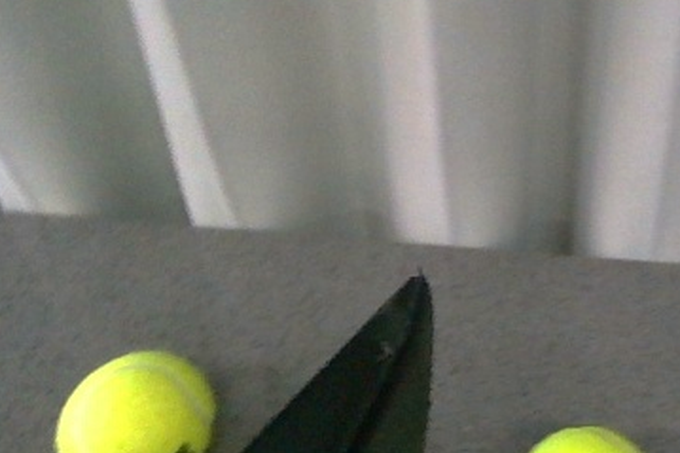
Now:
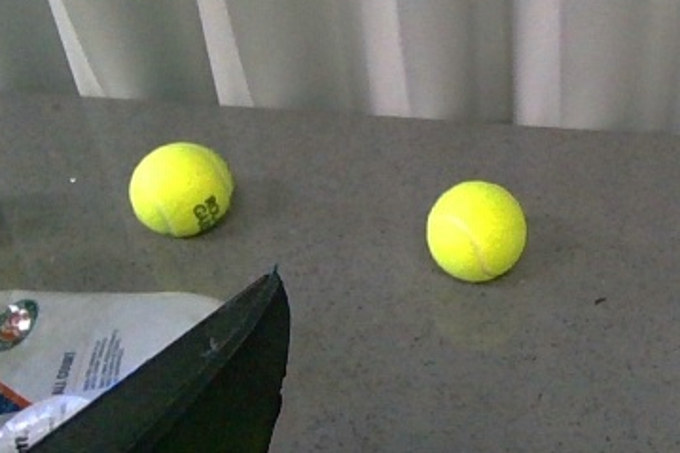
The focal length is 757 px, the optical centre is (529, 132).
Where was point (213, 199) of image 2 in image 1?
[185, 448]
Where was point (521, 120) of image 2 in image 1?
[596, 247]
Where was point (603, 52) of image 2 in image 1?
out of view
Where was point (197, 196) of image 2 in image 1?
[163, 449]
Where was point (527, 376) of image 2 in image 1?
out of view
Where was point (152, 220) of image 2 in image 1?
out of view
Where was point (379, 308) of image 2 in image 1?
out of view
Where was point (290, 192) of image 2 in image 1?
hidden
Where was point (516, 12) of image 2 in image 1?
[599, 118]
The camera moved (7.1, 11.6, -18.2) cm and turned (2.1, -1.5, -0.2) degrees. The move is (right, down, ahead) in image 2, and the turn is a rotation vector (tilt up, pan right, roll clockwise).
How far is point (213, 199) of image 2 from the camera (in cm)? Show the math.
Same point in image 1: (185, 448)
Lens distortion: small
Corrected for the turn = (185, 448) rotated by (-2.1, 1.5, 0.2) degrees = (202, 476)
Disparity in y = 476 - 199 = 277 px
Pixels from centre = 476 - 132 = 344 px
Depth = (focal length * move down - pixels from centre * move ahead) / disparity = (757 * 11.6 - 344 * (-18.2)) / 277 = (8781.2 - (-6260.8)) / 277 = 15042 / 277 = 54.3 cm
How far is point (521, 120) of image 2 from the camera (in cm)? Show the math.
Same point in image 1: (596, 247)
Lens distortion: small
Corrected for the turn = (596, 247) rotated by (-2.1, 1.5, 0.2) degrees = (616, 276)
Disparity in y = 276 - 120 = 156 px
Pixels from centre = 276 - 132 = 144 px
Depth = (focal length * move down - pixels from centre * move ahead) / disparity = (757 * 11.6 - 144 * (-18.2)) / 156 = (8781.2 - (-2620.8)) / 156 = 11402 / 156 = 73.1 cm
